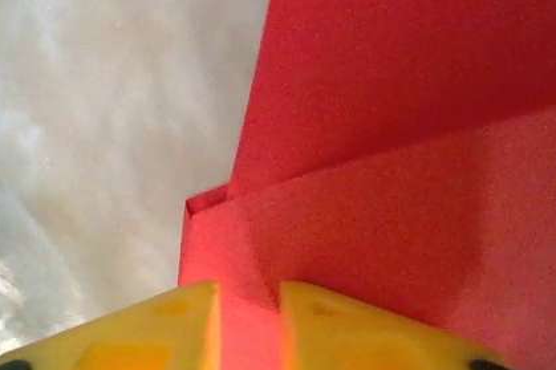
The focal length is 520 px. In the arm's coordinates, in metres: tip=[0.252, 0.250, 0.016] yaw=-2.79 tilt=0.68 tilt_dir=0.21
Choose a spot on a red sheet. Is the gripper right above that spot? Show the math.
Red sheet: at (516, 231)
Spot straight below the gripper: (267, 294)
Error right in the picture ≈ 0.038 m
Error up in the picture ≈ 0.029 m
Picture right, in the arm's axes = (cos(yaw), sin(yaw)) = (cos(-2.79), sin(-2.79)) = (-0.939, -0.344)
Picture up, in the arm's axes = (-sin(yaw), cos(yaw)) = (0.344, -0.939)
Move = error right × picture right + error up × picture up = 0.038 × (-0.939, -0.344) + 0.029 × (0.344, -0.939) = (-0.026, -0.040) m
New position = tip + move = (0.252, 0.250) + (-0.026, -0.040) = (0.226, 0.210) m
Distance to move = √((-0.026)² + (-0.040)²) = 0.048 m
Lined up (within 0.02 m)? 0.048 ≥ 0.02, so no
